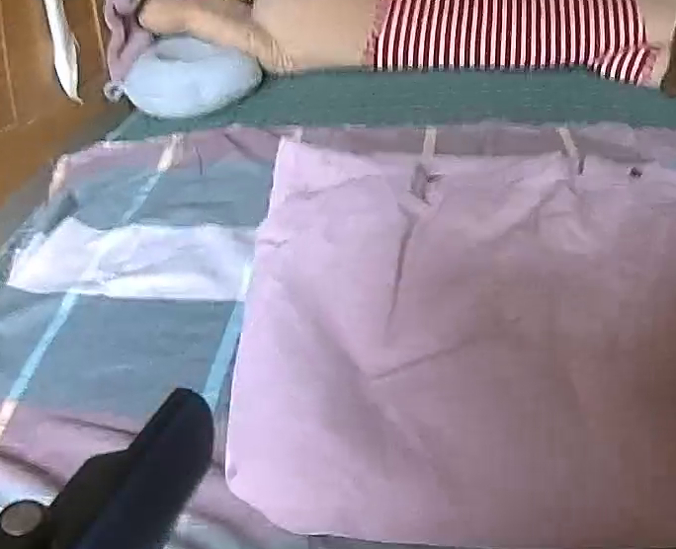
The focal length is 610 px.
(1) Is it pixel [403, 508] or pixel [194, 90] that's farther from the camera?
A) pixel [194, 90]
B) pixel [403, 508]
Solution: A) pixel [194, 90]
(2) In the actual world, pixel [27, 45] is how far from pixel [403, 508]?
A) 0.837 m
B) 1.442 m
Solution: A) 0.837 m
(3) Give me the range from the camera to pixel [158, 464].
A) 0.043 m
B) 0.206 m
C) 0.094 m
Solution: C) 0.094 m
(4) Is pixel [437, 461] set back farther from the camera than pixel [27, 45]?
A) Yes
B) No
Solution: B) No
